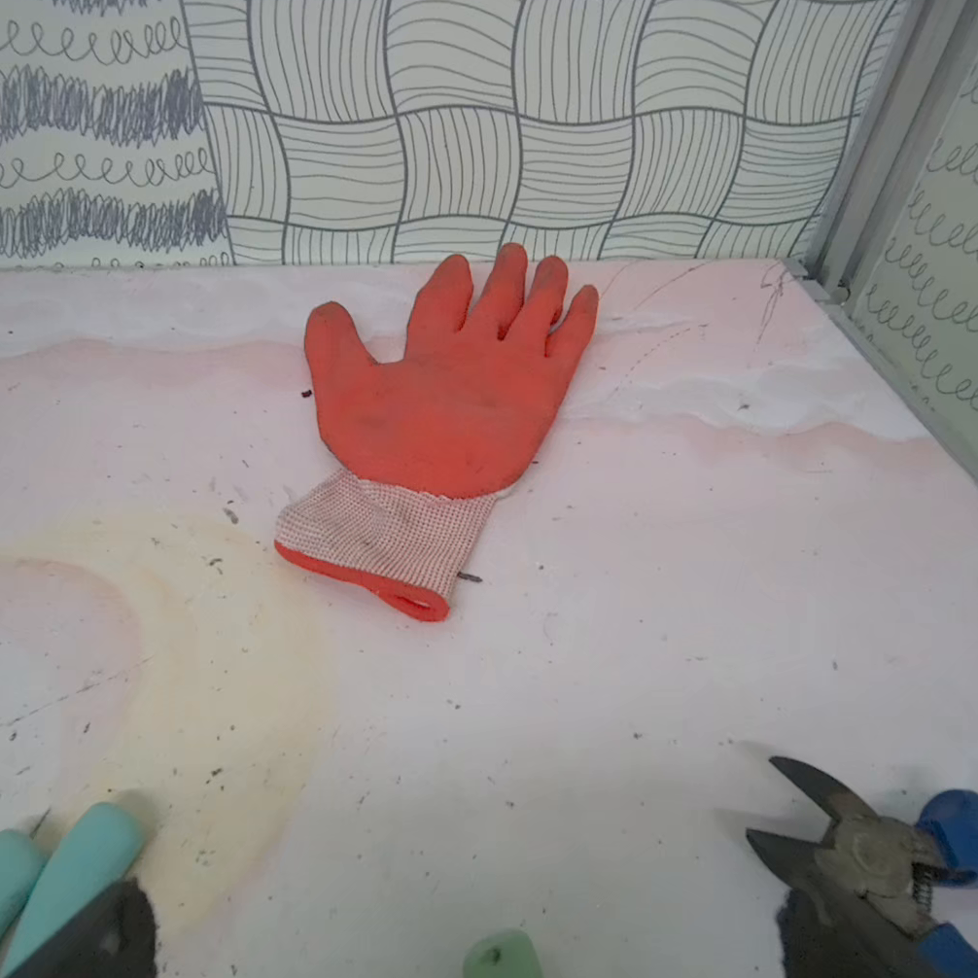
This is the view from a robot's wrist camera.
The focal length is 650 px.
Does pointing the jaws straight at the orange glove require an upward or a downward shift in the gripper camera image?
Up.
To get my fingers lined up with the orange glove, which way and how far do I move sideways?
1.0 cm left.
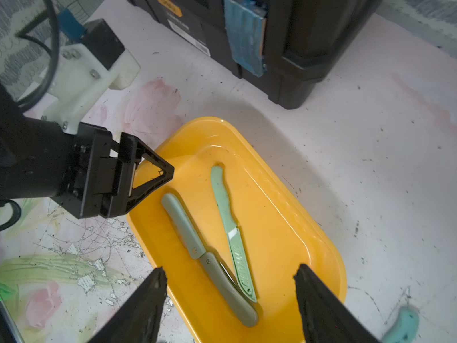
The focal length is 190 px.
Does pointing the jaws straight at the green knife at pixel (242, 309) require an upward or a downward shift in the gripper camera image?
Down.
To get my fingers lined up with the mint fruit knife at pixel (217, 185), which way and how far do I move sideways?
1.6 cm left.
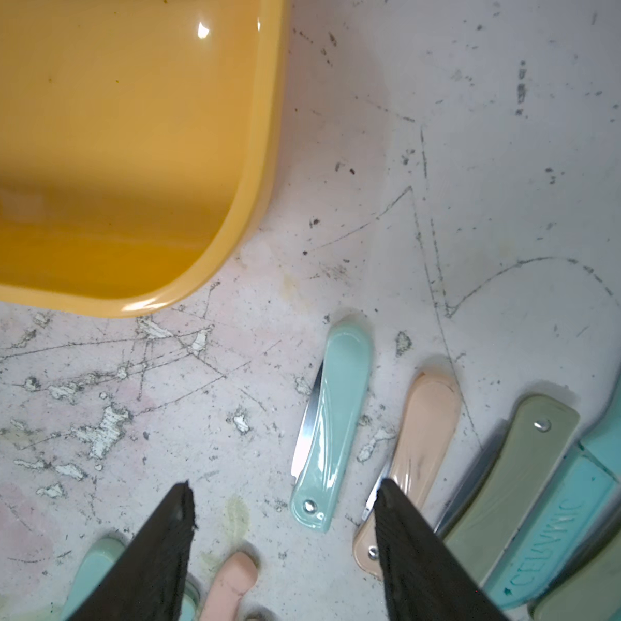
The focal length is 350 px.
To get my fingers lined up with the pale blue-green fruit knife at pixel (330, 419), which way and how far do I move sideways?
2.3 cm right.
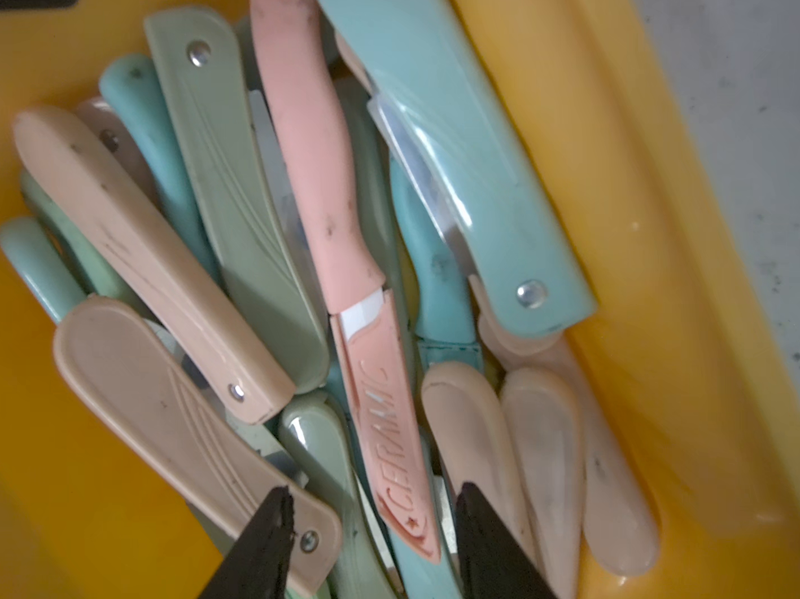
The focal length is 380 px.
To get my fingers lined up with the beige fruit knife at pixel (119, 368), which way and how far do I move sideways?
6.7 cm left.
